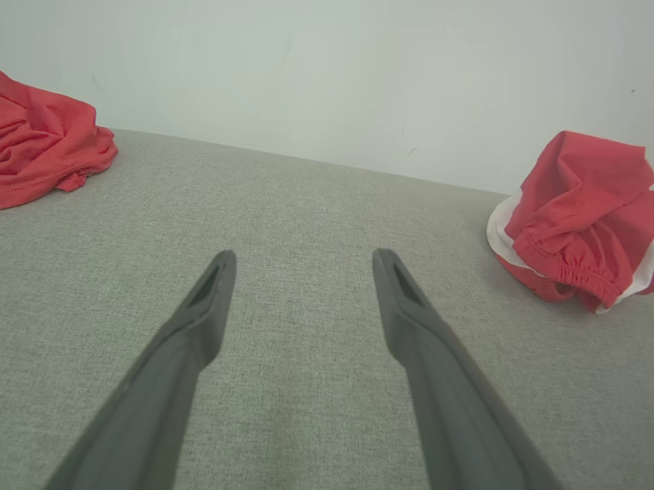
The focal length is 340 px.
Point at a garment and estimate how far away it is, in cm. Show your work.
Position in the image: (592, 233)
Edge pixels: (540, 296), (648, 164)
Span in pixels = √((648 - 540)² + (296 - 164)²) = 171 px
Actual span ≈ 14.1 cm
Depth = focal length × actual span / span in pixels = 340 × 14.1 / 171 = 28.0 cm
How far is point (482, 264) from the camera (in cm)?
31.8
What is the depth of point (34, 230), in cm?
26.1
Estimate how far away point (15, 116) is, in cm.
30.0
